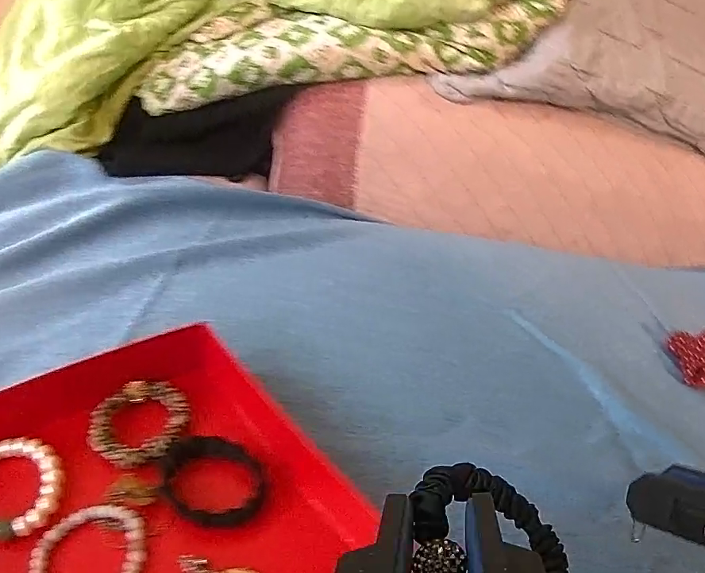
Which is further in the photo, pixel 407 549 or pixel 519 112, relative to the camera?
pixel 519 112

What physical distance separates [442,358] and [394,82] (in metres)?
0.389

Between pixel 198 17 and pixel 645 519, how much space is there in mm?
707

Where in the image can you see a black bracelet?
[528,520]

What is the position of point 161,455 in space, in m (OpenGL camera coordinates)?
(-0.101, -0.081, -0.227)

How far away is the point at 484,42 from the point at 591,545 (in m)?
0.563

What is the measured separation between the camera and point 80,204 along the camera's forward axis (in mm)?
444

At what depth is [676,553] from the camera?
0.659 ft

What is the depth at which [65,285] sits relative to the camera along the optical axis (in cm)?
35.6

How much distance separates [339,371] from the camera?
320mm

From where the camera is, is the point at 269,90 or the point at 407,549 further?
the point at 269,90

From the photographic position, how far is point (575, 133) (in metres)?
0.588

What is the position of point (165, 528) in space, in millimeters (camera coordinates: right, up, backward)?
(-92, -106, -196)

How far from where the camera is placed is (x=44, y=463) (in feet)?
0.679

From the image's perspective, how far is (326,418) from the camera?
280 millimetres

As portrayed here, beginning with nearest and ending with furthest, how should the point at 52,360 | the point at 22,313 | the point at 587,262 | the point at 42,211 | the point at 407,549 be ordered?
the point at 407,549 → the point at 52,360 → the point at 22,313 → the point at 42,211 → the point at 587,262

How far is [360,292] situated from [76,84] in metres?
0.446

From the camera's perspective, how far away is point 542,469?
0.258 m
